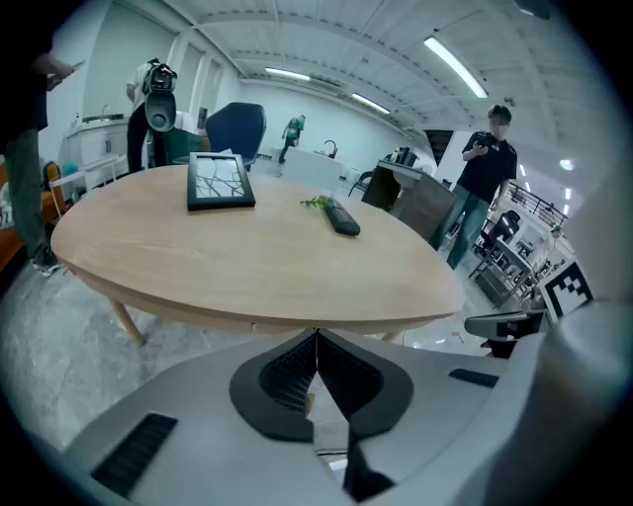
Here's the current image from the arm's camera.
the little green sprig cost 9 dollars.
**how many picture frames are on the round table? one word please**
one

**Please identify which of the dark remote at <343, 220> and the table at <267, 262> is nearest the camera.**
table

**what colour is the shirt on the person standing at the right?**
black

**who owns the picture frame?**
can't tell who owns it from the photo.

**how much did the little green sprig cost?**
9 dollars

